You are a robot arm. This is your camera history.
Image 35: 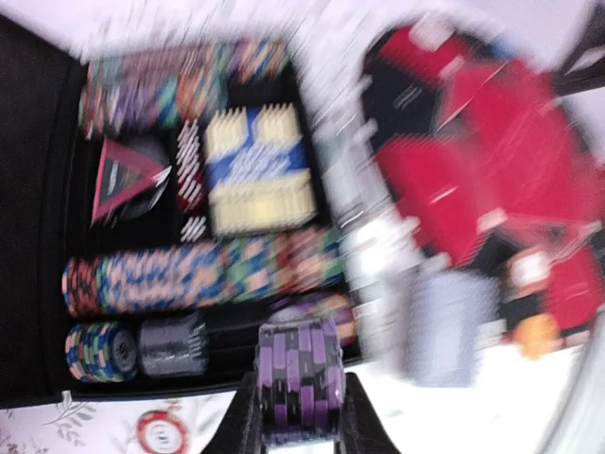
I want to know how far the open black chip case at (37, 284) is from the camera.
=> Roughly 16.6 cm.
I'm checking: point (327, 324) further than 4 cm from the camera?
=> Yep
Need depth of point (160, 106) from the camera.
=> Approximately 22.1 cm.
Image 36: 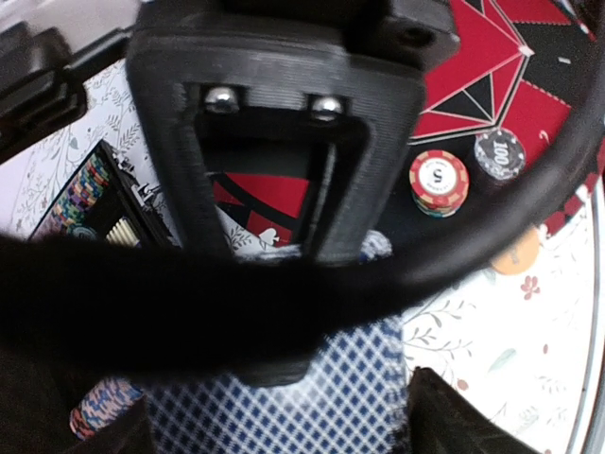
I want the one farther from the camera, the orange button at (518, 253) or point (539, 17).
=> Point (539, 17) lies farther out.
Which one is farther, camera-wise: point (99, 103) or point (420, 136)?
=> Point (99, 103) is farther.
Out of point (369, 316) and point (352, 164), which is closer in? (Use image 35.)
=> Point (369, 316) is in front.
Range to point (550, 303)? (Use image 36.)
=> The depth is 18.5 cm.
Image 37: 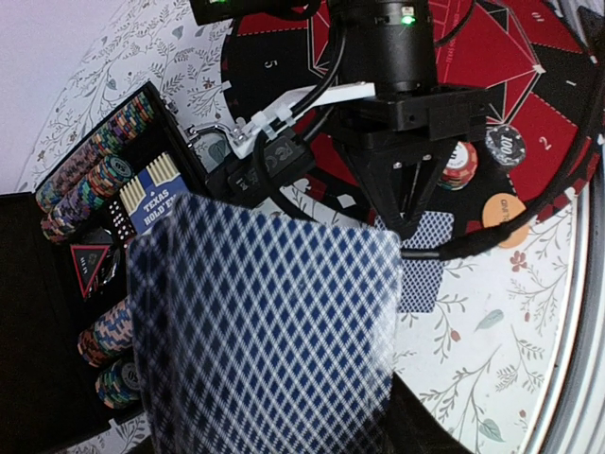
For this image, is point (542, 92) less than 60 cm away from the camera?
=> Yep
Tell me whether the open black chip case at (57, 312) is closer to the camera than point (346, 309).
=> Nope
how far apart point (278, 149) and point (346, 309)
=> It's about 9.7 cm.
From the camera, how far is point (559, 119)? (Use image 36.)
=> The camera is 21.2 cm from point (559, 119).
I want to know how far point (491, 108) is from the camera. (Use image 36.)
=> Its depth is about 23.1 cm.
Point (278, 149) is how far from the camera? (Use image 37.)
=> 14.7 cm.
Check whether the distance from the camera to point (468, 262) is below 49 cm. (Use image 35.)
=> Yep
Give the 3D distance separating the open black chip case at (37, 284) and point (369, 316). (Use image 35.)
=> It comes to 24.2 cm.
